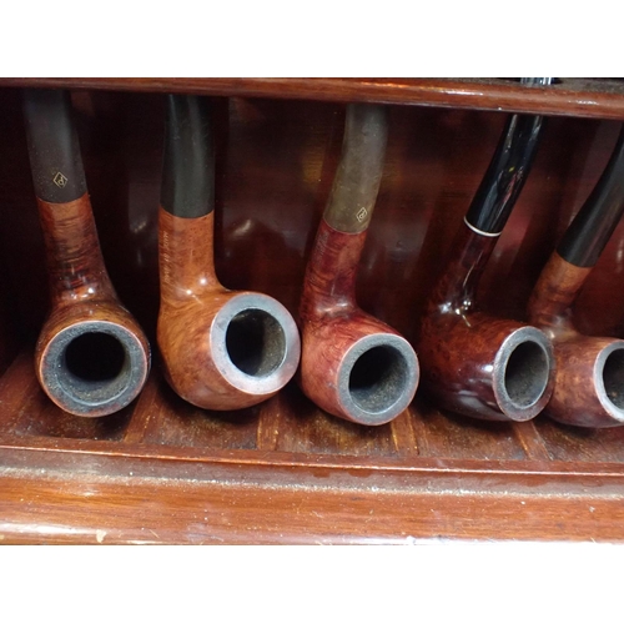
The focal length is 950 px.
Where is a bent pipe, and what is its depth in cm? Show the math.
Location: (473, 336)
Endpoints: (476, 416), (526, 79)
Size in the image = √((526 - 476)² + (416 - 79)²) = 341 px
Physical size ≈ 11.8 cm
Depth = focal length · physical size / size in the image = 950 · 11.8 / 341 = 32.9 cm
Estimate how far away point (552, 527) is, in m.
0.313
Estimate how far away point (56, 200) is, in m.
0.302
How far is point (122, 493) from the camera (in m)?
0.302
